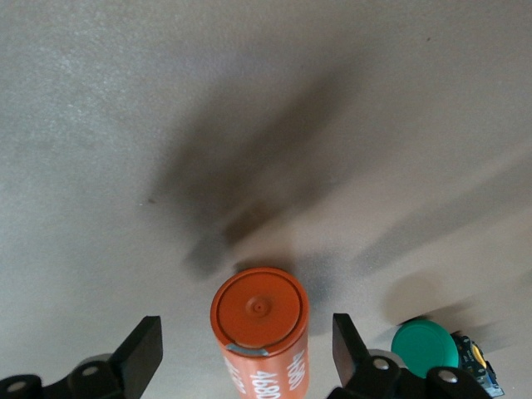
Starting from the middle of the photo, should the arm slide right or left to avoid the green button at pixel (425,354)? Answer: left
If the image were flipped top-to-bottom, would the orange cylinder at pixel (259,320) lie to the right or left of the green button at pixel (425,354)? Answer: left
